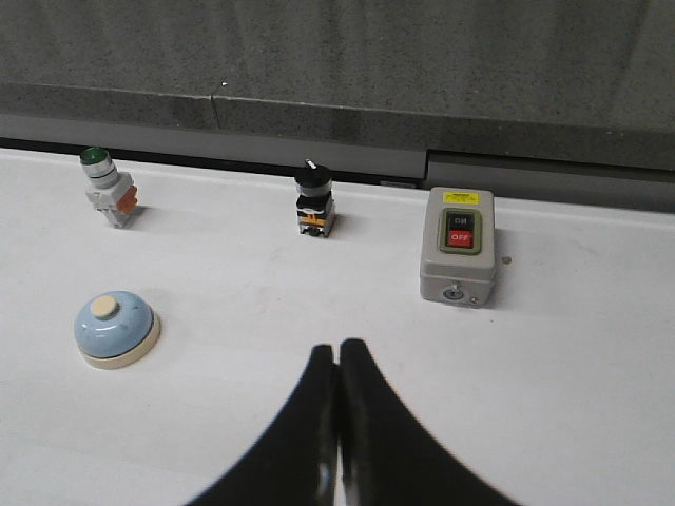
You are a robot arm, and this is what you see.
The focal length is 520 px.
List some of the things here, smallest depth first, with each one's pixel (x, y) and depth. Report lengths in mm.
1. blue round push button: [113, 330], 402 mm
2. gray switch box: [458, 258], 415 mm

